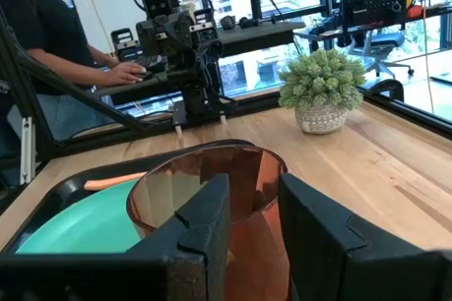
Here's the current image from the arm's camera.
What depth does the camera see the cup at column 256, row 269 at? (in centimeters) 14.4 cm or so.
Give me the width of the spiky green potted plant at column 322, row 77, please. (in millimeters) My estimate is 132 mm.
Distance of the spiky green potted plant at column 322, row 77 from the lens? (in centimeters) Its depth is about 54.2 cm.
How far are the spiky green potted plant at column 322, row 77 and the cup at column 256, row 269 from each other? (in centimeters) approx 45.2 cm
